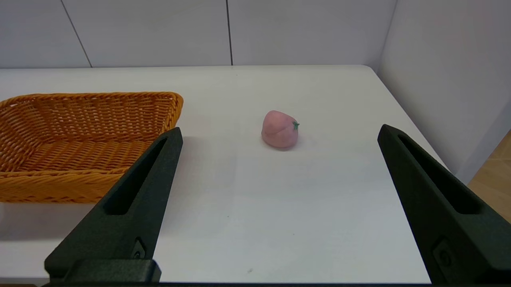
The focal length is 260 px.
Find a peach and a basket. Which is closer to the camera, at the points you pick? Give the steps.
Peach: at (280, 129), depth ≈ 37.4 cm
Basket: at (80, 139), depth ≈ 41.8 cm
Depths: 37.4 < 41.8
Closer to the camera: peach
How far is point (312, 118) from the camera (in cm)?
45.8
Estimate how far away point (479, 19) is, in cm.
34.4
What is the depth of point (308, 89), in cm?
54.6
